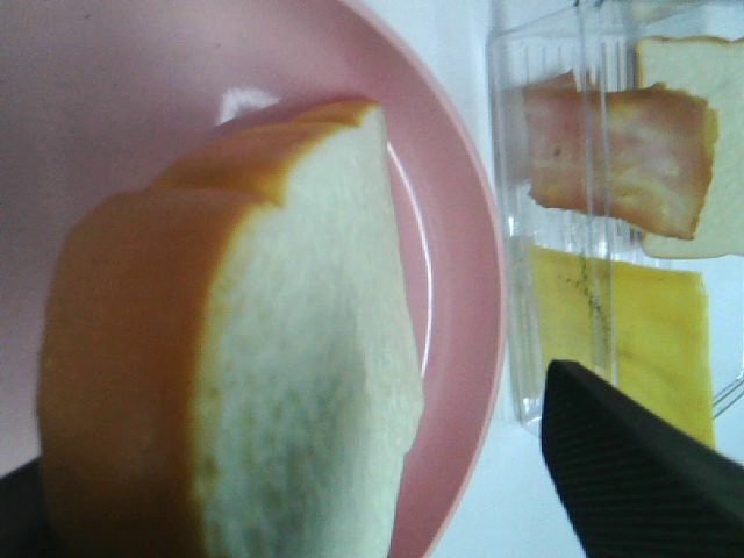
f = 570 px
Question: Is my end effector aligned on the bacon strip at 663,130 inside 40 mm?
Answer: No.

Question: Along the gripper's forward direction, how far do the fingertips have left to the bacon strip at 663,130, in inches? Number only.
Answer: 2.6

